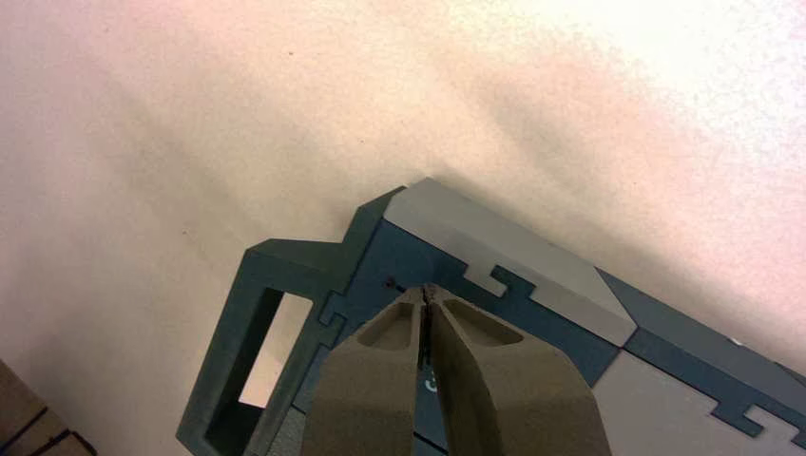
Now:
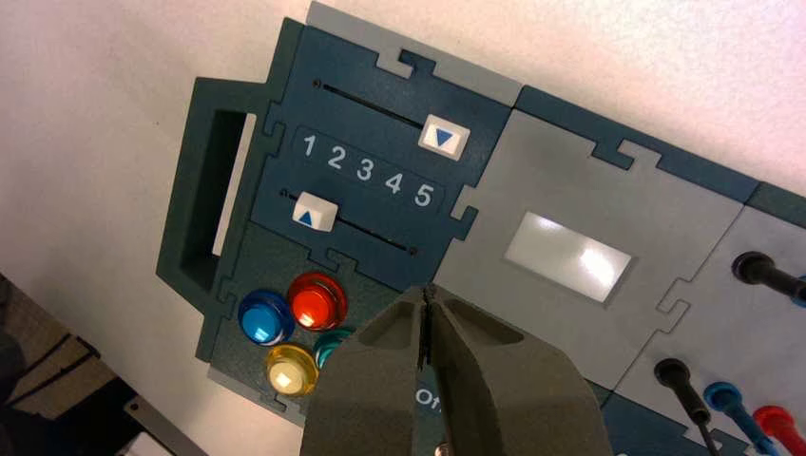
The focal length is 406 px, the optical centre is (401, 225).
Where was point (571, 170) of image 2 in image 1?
[682, 424]
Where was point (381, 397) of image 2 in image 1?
on the gripper
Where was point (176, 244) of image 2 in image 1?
[201, 413]
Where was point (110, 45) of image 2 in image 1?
[140, 141]
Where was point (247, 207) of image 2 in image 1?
[290, 394]
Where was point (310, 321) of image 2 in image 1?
out of view
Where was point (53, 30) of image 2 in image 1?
[80, 119]
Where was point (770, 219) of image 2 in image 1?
out of view
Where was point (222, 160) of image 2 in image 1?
[263, 324]
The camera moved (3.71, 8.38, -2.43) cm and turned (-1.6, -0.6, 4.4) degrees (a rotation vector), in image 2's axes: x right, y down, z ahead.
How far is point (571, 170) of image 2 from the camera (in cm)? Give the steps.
In image 1: (682, 424)
Lens distortion: small
Without the rotation = (682, 424) rotated by (1.6, 0.6, -4.4) degrees = (699, 390)
Disparity in y = 390 − 170 = 220 px
Pixels from centre = 390 − 225 = 165 px
Depth = (focal length × move down − pixels from centre × move ahead) / disparity = (406 × 8.38 − 165 × (-2.43)) / 220 = (3402.28 − (-400.95)) / 220 = 3803.23 / 220 = 17.3 cm
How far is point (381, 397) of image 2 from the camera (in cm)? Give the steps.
In image 1: it moves with the camera, so can't triangulate
Estimated depth ≈ 7.0 cm
